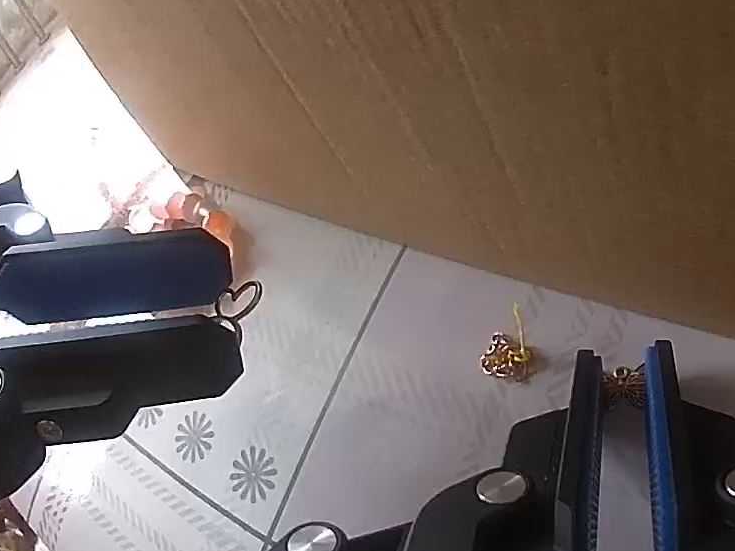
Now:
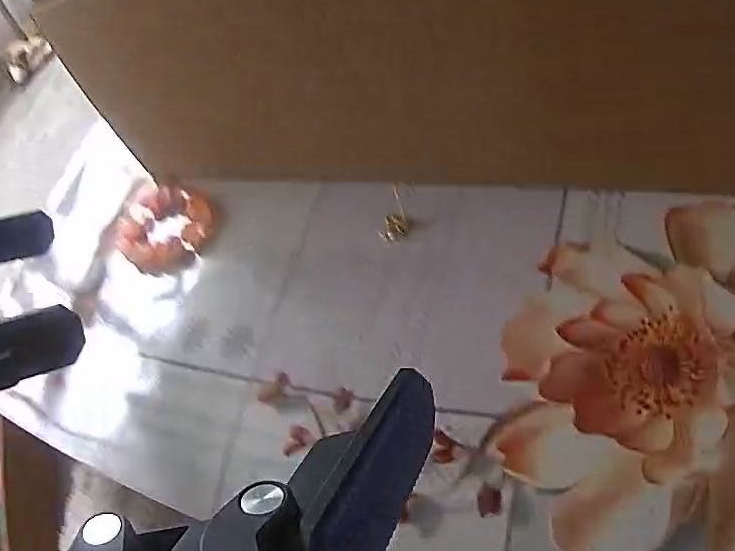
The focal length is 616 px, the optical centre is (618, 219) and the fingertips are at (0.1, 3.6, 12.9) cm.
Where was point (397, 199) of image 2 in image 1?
[515, 311]
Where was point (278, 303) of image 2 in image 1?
[314, 429]
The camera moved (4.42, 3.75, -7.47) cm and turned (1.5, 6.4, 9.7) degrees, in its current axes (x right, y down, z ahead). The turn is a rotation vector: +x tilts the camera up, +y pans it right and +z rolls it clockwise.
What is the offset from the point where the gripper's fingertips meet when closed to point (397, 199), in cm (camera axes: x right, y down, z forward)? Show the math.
Same point in image 1: (515, 311)
Lens distortion: small
Without the rotation = (515, 311) rotated by (-1.5, -6.4, -9.7) degrees = (461, 352)
Shift in y = 352 - 199 = 153 px
Pixels from centre = 352 - 219 = 133 px
Depth = (focal length × move down - pixels from centre × move ahead) / shift = (616 × 3.75 - 133 × (-7.47)) / 153 = (2310 - (-993.51)) / 153 = 3303.51 / 153 = 21.6 cm
Right of the camera ≈ -8.1 cm
Down from the camera ≈ -0.7 cm
From the fingertips = (right, down, depth) - fingertips = (-8.1, -0.7, 21.6) - (0.1, 3.6, 12.9) = (-8.2, -4.3, 8.7) cm
If I closed now, would that point be between the fingertips? no
